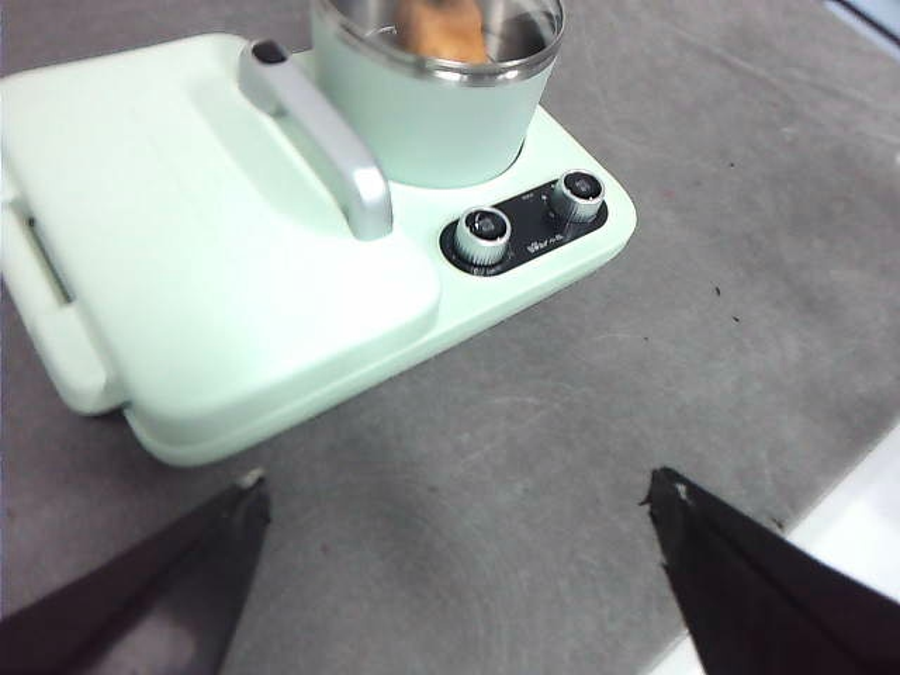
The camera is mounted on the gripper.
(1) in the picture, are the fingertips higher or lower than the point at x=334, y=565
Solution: Higher.
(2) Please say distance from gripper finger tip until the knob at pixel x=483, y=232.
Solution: Approx. 0.284 m.
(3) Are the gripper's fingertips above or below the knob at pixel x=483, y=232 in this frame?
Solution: Below.
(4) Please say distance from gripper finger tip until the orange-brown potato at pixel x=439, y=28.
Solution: Approx. 0.340 m.
